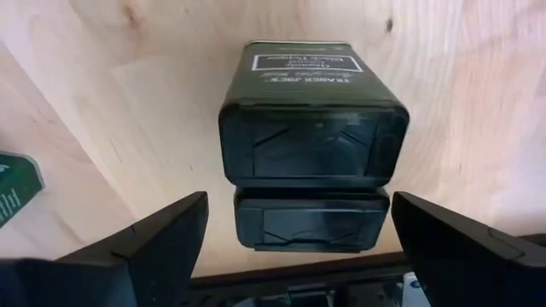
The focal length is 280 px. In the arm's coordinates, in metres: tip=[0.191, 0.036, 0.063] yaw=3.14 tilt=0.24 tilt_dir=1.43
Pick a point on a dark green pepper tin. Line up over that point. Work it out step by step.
Dark green pepper tin: pixel (313, 118)
Spot straight below the gripper: (300, 202)
Offset right in the picture ≈ 0.001 m
Offset up in the picture ≈ 0.041 m
Picture right, in the arm's axes = (cos(yaw), sin(yaw)) = (cos(3.14), sin(3.14)) = (-1.000, 0.002)
Picture up, in the arm's axes = (-sin(yaw), cos(yaw)) = (-0.002, -1.000)
Move = offset right × picture right + offset up × picture up = 0.001 × (-1.000, 0.002) + 0.041 × (-0.002, -1.000) = (-0.001, -0.041) m
Target = tip + move = (0.191, 0.036) + (-0.001, -0.041) = (0.190, -0.005) m
Length of the move = √((-0.001)² + (-0.041)²) = 0.041 m
Lined up before moving (within 0.02 m)? 0.041 ≥ 0.02, so no
